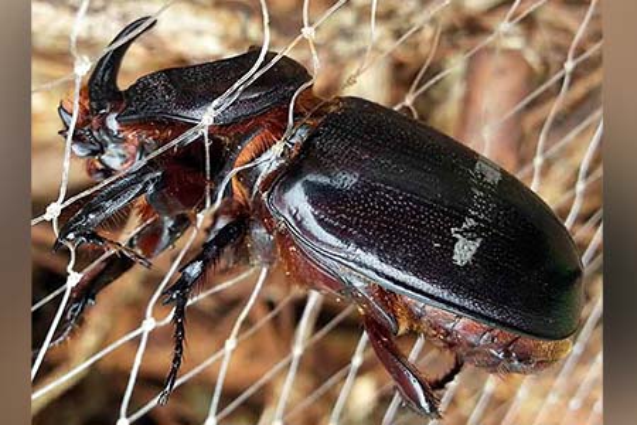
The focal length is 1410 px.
Q: How long does the rhinoceros beetle measure from end to end? [metres]
A: 0.041
